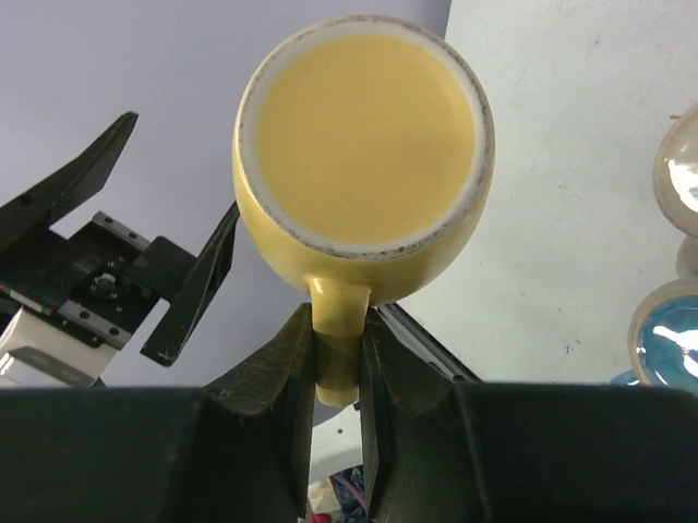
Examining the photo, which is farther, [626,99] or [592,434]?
[626,99]

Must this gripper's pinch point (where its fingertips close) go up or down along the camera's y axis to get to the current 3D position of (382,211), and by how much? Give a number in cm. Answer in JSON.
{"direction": "up", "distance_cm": 2.9}

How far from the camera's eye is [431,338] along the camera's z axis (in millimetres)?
694

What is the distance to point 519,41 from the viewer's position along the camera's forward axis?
1.712 ft

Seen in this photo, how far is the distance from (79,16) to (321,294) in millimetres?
634

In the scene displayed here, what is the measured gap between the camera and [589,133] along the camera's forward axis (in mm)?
431

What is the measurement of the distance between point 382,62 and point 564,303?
0.432 m

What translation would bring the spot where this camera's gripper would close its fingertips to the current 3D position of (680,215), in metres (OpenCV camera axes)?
(0.169, -0.041, 0.062)

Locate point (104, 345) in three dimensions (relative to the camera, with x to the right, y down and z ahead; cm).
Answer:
(-15.3, 5.4, 26.9)

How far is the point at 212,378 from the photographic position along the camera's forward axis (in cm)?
77.8

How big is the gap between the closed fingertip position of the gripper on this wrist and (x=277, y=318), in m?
0.655

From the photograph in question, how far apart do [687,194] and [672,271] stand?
18.9 centimetres

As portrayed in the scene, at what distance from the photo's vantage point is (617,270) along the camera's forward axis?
15.79 inches

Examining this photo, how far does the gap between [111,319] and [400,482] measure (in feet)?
0.893

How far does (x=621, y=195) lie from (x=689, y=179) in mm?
213

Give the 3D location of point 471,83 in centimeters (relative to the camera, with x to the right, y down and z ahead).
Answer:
(2.9, -4.1, 9.9)

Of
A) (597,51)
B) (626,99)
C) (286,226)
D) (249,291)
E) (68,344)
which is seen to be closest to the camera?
(286,226)

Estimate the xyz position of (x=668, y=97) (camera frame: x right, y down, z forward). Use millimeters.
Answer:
(274, -139, 362)

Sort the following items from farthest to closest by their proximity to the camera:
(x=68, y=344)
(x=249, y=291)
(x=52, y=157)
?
(x=249, y=291)
(x=52, y=157)
(x=68, y=344)

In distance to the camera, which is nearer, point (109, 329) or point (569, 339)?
point (109, 329)

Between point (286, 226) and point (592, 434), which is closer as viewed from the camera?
point (592, 434)

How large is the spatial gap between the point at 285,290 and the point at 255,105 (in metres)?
0.688

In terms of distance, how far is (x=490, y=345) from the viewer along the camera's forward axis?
0.561m

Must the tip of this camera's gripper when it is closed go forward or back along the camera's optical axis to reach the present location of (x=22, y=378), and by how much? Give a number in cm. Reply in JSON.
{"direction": "forward", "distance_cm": 6.5}

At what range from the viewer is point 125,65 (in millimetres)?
576

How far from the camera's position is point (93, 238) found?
31.4 cm

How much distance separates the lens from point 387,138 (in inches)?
3.82
